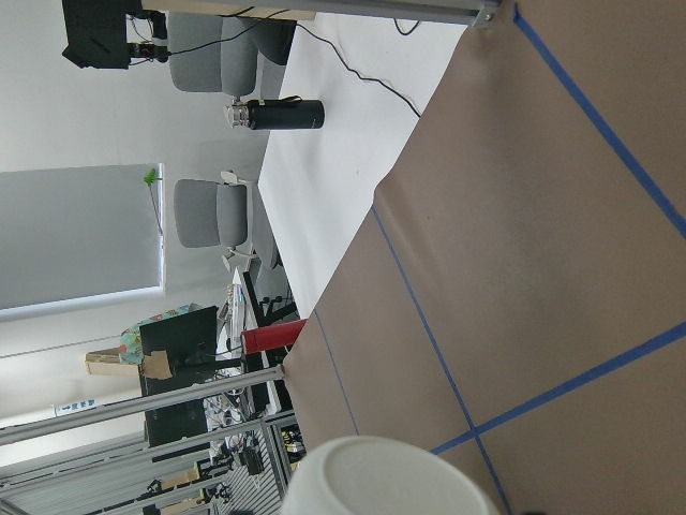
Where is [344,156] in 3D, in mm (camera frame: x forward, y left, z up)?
(1160, -1, 234)

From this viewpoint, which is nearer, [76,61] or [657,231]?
[657,231]

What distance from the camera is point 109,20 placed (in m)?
1.047

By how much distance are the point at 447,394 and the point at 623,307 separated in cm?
33.5

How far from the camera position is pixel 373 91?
1.009 metres

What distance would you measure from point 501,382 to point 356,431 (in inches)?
20.11

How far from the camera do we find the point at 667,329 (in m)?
0.426

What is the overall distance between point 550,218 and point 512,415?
256 mm

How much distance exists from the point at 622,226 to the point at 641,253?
29 millimetres

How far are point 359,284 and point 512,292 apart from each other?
400 mm

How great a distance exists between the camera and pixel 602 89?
449mm

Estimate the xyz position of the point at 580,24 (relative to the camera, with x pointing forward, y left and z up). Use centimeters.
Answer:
(45.9, -21.9, 21.5)

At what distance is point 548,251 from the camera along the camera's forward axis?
53.1cm

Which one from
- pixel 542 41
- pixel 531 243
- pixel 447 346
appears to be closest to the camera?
pixel 542 41

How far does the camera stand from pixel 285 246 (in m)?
1.625

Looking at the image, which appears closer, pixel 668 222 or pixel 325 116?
pixel 668 222

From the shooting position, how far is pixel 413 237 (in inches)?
29.96

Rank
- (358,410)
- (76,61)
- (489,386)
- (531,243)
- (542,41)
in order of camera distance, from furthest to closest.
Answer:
(76,61), (358,410), (489,386), (531,243), (542,41)

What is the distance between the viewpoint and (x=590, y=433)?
514 millimetres

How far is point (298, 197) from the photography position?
1466 mm

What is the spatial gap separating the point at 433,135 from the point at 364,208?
1.438 feet

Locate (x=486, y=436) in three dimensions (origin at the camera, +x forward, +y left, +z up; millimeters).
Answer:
(666, -191, -242)

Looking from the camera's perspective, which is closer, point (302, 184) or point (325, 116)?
point (325, 116)
